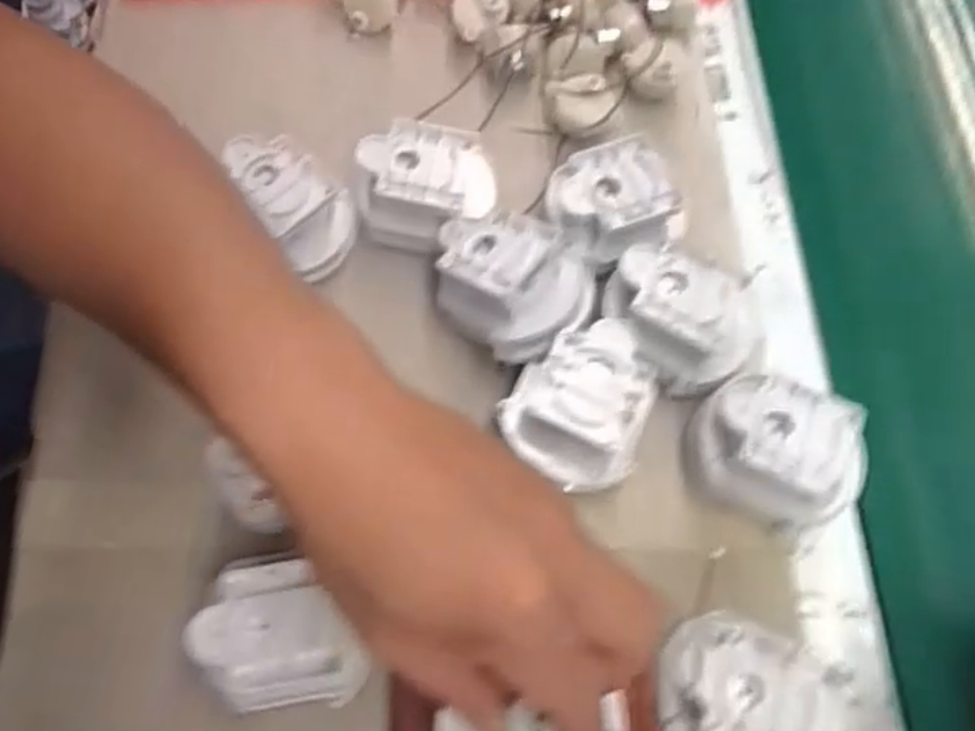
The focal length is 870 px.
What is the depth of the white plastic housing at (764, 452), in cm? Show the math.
Endpoints: (683, 452), (866, 452)
Actual size ≈ 8.2 cm
Apparent size = 866 − 683 = 183 px
Distance from the camera = focal length × actual size / apparent size = 870 × 8.2 / 183 = 39.0 cm
